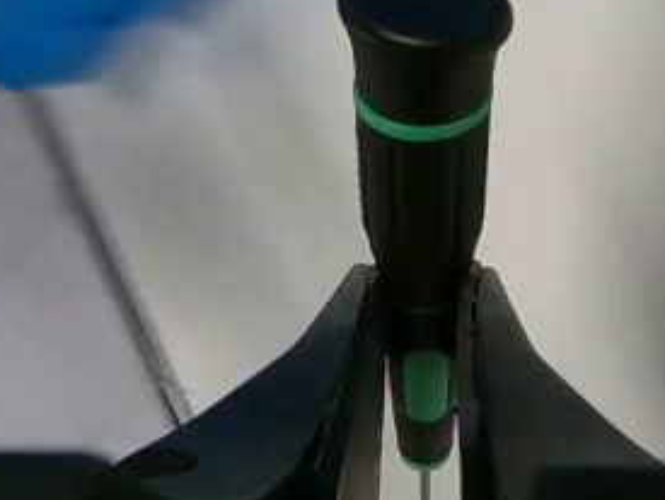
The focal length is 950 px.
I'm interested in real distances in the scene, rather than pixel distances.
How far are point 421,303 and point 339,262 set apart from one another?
21.3cm

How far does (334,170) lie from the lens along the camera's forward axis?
33.4 centimetres

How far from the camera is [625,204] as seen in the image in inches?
9.96

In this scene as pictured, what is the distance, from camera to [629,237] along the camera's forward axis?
0.834 feet

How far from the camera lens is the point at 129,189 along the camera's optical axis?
43.1 cm

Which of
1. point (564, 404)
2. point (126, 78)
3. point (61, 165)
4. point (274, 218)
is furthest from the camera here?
point (61, 165)

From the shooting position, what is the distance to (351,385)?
99 millimetres

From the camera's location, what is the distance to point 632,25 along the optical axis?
0.781ft

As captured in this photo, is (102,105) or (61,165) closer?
(102,105)

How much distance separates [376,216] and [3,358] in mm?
478

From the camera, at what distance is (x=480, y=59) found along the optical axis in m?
0.099

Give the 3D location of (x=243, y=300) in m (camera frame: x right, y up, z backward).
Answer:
(-0.035, -0.020, -0.390)

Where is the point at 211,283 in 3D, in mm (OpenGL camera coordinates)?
(-48, -13, -403)

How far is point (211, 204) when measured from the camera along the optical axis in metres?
0.390

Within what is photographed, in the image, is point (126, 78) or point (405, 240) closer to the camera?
point (405, 240)

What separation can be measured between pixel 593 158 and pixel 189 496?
0.757ft

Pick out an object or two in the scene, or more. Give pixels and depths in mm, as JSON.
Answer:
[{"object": "green-banded screwdriver", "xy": [421, 143], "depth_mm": 106}]

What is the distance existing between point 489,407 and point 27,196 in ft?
1.439
